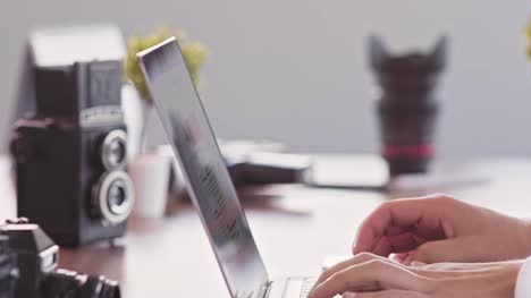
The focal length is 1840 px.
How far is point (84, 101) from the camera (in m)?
1.64
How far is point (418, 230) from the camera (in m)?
1.52
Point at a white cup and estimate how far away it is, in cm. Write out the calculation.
Position in the image: (150, 184)
Edges: (149, 216), (152, 153)
Span in the image = sqrt((152 - 149)**2 + (216 - 153)**2) = 63 px
Real span ~ 6.4 cm
Depth = focal length * real span / span in the image = 1840 * 6.4 / 63 = 186.9 cm
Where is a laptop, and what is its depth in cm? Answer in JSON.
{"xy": [243, 255], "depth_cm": 136.8}
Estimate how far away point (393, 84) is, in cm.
213.3
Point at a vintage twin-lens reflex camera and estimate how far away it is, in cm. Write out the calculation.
Position in the image: (74, 154)
Edges: (74, 245), (76, 64)
Span in the image = sqrt((76 - 74)**2 + (245 - 64)**2) = 181 px
Real span ~ 16.2 cm
Depth = focal length * real span / span in the image = 1840 * 16.2 / 181 = 164.7 cm
